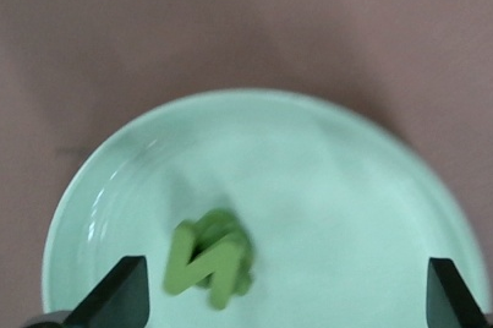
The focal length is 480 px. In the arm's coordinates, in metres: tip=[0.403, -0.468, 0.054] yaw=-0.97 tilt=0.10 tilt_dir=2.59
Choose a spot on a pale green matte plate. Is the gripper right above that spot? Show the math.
Pale green matte plate: pixel (346, 217)
Spot straight below the gripper: (306, 224)
Gap right in the image ≈ 0.019 m
Gap up in the image ≈ 0.004 m
Image right, in the arm's axes = (cos(yaw), sin(yaw)) = (cos(-0.97), sin(-0.97)) = (0.565, -0.825)
Image up, in the arm's axes = (-sin(yaw), cos(yaw)) = (0.825, 0.565)
Move = gap right × image right + gap up × image up = 0.019 × (0.565, -0.825) + 0.004 × (0.825, 0.565) = (0.014, -0.013) m
New position = tip + move = (0.403, -0.468) + (0.014, -0.013) = (0.417, -0.481) m
Length of the move = √(0.014² + (-0.013)²) = 0.019 m
Lined up (within 0.02 m)? 0.019 < 0.02, so yes
